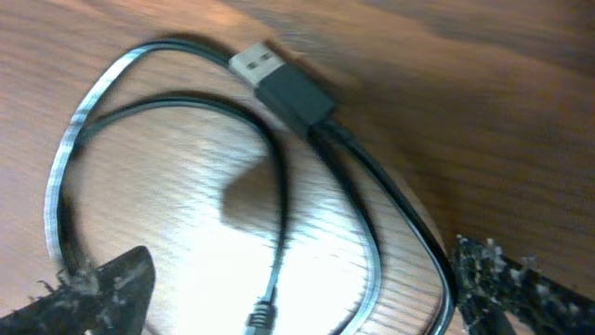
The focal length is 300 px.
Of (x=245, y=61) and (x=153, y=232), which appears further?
(x=153, y=232)

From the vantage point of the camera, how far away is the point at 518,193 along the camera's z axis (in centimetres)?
8.8

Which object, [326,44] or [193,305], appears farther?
[193,305]

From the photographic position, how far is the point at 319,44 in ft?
0.313

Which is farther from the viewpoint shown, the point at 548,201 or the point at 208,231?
the point at 208,231

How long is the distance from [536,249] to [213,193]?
0.108 m

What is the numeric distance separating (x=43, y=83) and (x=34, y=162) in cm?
3.8

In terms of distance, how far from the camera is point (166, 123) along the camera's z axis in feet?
0.382

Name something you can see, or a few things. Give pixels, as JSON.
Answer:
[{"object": "black cable", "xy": [329, 132]}]

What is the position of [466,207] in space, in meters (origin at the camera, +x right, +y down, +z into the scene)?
(0.053, 0.013, 0.092)

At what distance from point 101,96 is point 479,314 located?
0.153m

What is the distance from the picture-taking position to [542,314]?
2.40 inches

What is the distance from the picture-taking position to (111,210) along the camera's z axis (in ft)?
0.437

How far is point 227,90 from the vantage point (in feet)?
0.351

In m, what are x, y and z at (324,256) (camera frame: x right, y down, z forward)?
(0.011, 0.033, 0.109)

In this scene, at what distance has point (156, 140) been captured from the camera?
119 mm

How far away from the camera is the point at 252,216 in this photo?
4.49 inches

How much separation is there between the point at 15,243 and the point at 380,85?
7.71 inches
